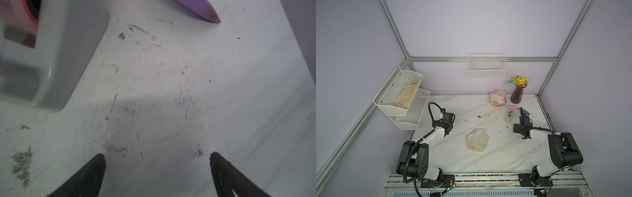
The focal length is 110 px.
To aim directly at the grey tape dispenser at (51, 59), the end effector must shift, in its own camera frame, up.
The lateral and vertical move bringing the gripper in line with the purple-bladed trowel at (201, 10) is 6 centimeters to the right and 12 centimeters up.
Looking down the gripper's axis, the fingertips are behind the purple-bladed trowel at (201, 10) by 11 centimeters.
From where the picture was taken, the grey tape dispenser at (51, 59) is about 8 centimeters away.
